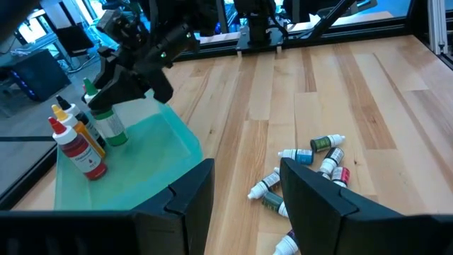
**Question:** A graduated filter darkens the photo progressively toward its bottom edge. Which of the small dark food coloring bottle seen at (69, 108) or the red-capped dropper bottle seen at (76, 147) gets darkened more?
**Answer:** the red-capped dropper bottle

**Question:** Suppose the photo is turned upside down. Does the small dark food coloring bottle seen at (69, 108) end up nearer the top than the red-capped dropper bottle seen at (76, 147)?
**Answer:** no

